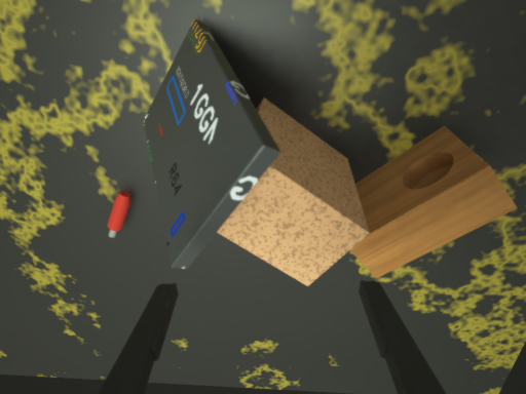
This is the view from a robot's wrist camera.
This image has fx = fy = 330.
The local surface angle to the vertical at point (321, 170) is 0°.
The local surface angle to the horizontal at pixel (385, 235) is 0°.
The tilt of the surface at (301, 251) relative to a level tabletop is 0°.
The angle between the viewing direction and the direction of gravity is 31°.
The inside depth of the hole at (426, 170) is 0.011 metres.
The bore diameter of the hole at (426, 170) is 0.027 metres.
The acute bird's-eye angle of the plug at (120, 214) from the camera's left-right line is 63°.
